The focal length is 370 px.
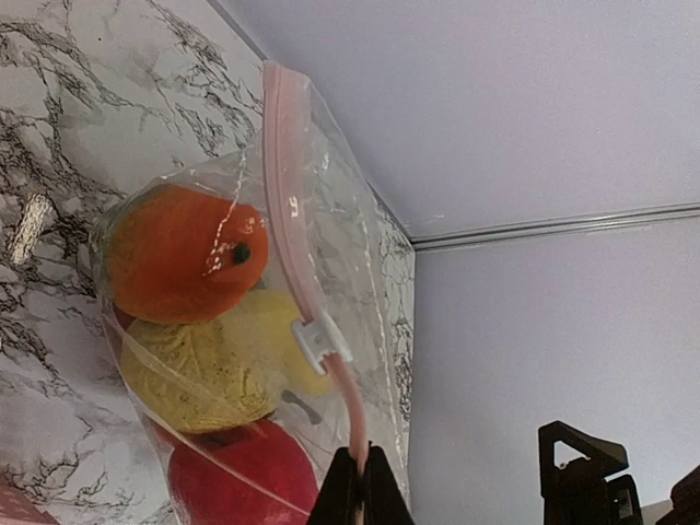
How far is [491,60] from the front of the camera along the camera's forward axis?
17.42 inches

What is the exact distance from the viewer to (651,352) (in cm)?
62.9

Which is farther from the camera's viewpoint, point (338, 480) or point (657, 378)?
point (657, 378)

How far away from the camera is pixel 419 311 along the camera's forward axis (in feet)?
2.993

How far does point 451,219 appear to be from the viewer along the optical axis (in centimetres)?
86.2

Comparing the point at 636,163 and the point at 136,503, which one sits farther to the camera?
the point at 636,163

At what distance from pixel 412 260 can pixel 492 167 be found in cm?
32.7

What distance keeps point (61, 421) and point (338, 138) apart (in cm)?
56.9

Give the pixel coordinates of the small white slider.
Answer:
(317,341)

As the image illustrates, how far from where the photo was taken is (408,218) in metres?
0.871

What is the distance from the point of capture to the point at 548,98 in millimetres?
488

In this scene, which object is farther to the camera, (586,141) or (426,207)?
(426,207)

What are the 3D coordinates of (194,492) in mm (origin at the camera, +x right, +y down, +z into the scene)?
(-77, 105, 142)

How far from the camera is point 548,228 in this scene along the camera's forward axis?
0.828 m

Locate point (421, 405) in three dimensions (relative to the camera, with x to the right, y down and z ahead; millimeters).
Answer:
(153, 317, 822)

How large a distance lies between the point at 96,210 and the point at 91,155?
1.69 inches

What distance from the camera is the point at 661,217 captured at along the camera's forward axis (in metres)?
0.703

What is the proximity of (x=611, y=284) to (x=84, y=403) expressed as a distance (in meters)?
0.950
